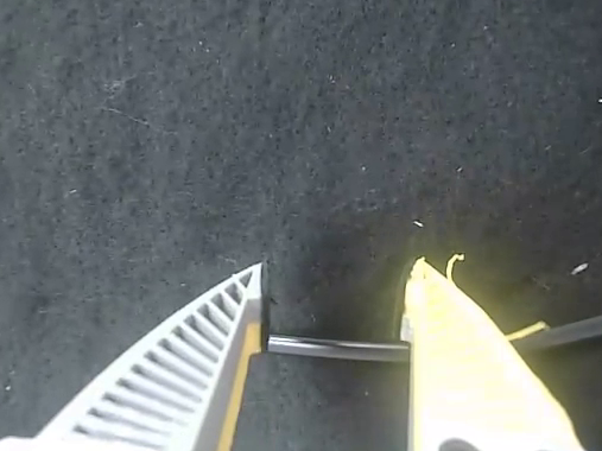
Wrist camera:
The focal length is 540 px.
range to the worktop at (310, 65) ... 14.3 centimetres
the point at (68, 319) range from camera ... 15.2 centimetres
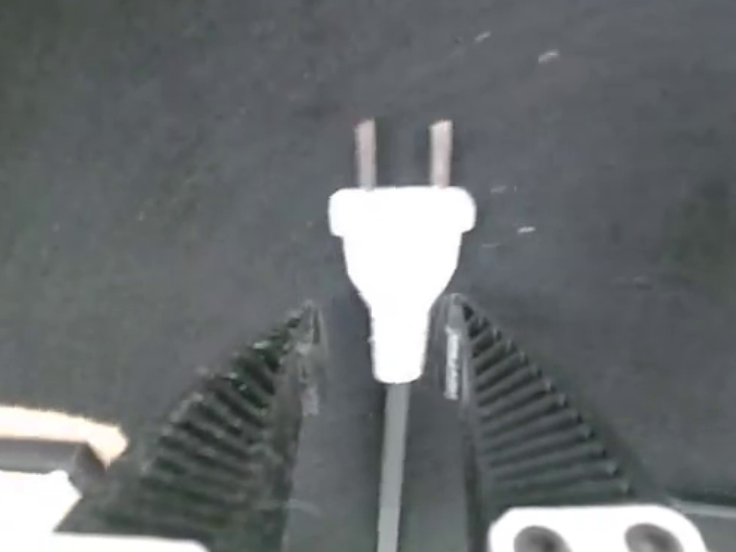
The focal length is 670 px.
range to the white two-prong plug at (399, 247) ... 12.2 centimetres
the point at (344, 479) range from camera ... 14.9 centimetres
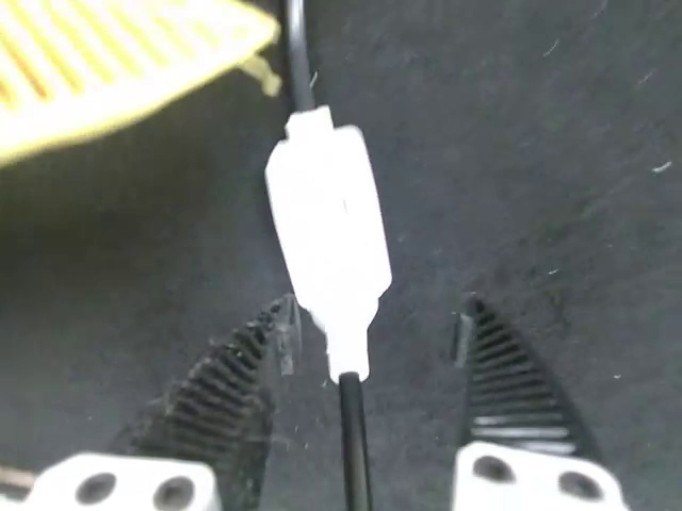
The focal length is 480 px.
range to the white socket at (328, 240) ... 13.3 centimetres
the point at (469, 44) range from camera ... 13.8 centimetres
